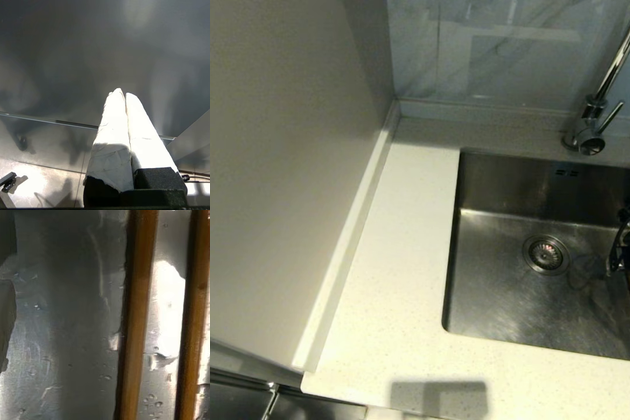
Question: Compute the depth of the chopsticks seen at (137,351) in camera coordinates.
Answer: around 169 millimetres

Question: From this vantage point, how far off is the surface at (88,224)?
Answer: around 145 millimetres

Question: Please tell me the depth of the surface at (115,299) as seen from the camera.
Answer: around 159 millimetres

